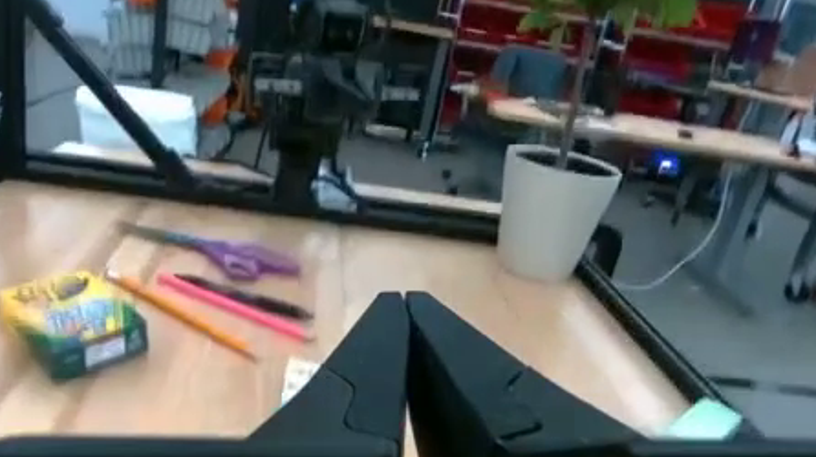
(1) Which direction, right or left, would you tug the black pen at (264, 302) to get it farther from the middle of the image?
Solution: Left.
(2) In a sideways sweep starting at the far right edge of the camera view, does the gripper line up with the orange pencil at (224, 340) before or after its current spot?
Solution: After.
